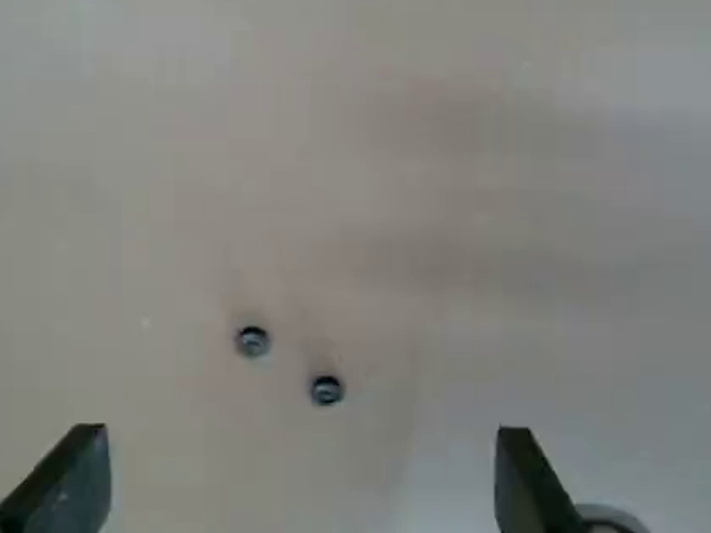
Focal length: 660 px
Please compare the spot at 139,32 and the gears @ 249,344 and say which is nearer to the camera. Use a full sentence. Looking at the spot at 139,32 and the gears @ 249,344, the camera sits closer to the spot at 139,32.
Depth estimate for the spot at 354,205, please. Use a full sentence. The z-distance from the camera to the spot at 354,205 is 435 mm.
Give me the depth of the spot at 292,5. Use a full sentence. The spot at 292,5 has a depth from the camera of 396 mm.
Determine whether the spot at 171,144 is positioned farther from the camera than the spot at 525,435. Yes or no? yes
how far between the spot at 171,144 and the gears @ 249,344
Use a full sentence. The vector from the spot at 171,144 to the gears @ 249,344 has a length of 146 mm.
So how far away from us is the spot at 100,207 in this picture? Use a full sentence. Seen from the camera, the spot at 100,207 lies at a depth of 430 mm.
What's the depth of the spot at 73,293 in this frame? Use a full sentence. From where the picture was taken, the spot at 73,293 is about 448 mm away.
